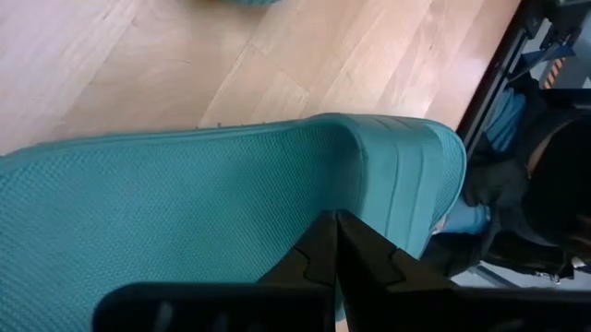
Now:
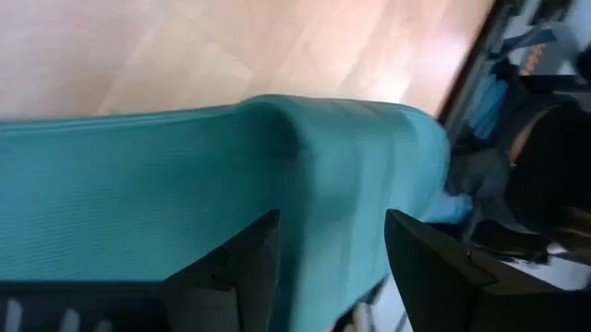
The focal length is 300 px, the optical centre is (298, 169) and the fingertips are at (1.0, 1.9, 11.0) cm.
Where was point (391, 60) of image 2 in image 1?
[418, 81]
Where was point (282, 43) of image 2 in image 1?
[331, 70]
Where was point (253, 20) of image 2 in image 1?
[310, 53]
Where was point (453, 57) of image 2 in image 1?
[472, 77]
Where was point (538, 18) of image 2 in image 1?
[549, 43]
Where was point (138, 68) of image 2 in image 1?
[227, 93]
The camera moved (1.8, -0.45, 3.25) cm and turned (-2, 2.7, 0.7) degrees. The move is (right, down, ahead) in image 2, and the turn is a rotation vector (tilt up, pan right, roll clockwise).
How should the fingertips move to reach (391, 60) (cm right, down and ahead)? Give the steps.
Match in image 1: (418, 81)
Lens distortion: small
With the camera's turn undone = (418, 81) rotated by (2, -2.7, -0.7) degrees = (402, 70)
Disparity in x = 402 - 391 = 11 px
Pixels from centre = 402 - 298 = 104 px
Depth = (focal length * move right - pixels from centre * move ahead) / disparity = (300 * 1.8 - 104 * 3.25) / 11 = (540 - 338) / 11 = 202 / 11 = 18.4 cm
Right of the camera = (x - centre x) * depth / focal length = (391 - 298) * 18.4 / 300 = 5.7 cm
Down from the camera = (y - centre y) * depth / focal length = (60 - 169) * 18.4 / 300 = -6.7 cm
Offset = (right, down, depth) - fingertips = (5.7, -6.7, 18.4) - (1.0, 1.9, 11.0) = (4.7, -8.6, 7.4) cm
Is that point where the fingertips would close? no
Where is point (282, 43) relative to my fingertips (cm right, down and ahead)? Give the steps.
Match in image 1: (331, 70)
Lens distortion: small
With the camera's turn undone = (331, 70) rotated by (2, -2.7, -0.7) degrees = (316, 58)
Disparity in x = 316 - 282 = 34 px
Pixels from centre = 316 - 298 = 18 px
Depth = (focal length * move right - pixels from centre * move ahead) / disparity = (300 * 1.8 - 18 * 3.25) / 34 = (540 - 58.5) / 34 = 481.5 / 34 = 14.2 cm
Right of the camera = (x - centre x) * depth / focal length = (282 - 298) * 14.2 / 300 = -0.8 cm
Down from the camera = (y - centre y) * depth / focal length = (43 - 169) * 14.2 / 300 = -6.0 cm
Offset = (right, down, depth) - fingertips = (-0.8, -6.0, 14.2) - (1.0, 1.9, 11.0) = (-1.8, -7.9, 3.2) cm
Is that point where the fingertips would close? no
